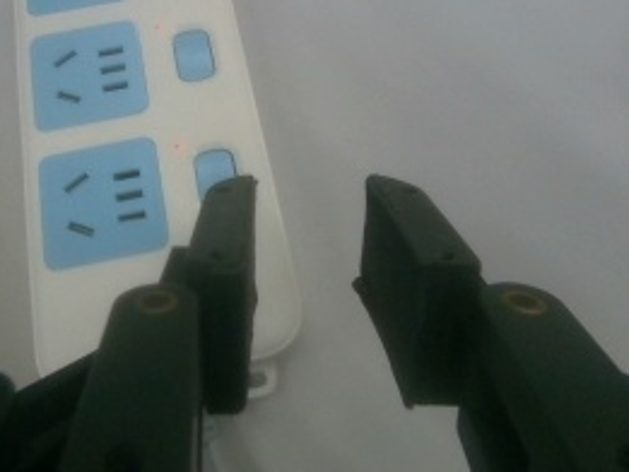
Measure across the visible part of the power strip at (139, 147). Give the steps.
Physical size ≈ 6.9 cm
Edge pixels: (25, 156), (261, 138)
Size in the image = √((261 − 25)² + (156 − 138)²) = 237 px
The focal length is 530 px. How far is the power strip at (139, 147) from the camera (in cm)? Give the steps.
Distance = focal length × physical size ÷ size in the image = 530 × 6.9 ÷ 237 = 15.4 cm
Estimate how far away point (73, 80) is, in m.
0.16
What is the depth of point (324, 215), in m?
0.17
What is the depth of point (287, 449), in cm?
15.2
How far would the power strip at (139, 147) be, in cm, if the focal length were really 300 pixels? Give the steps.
Distance = focal length × physical size ÷ size in the image = 300 × 6.9 ÷ 237 = 8.7 cm
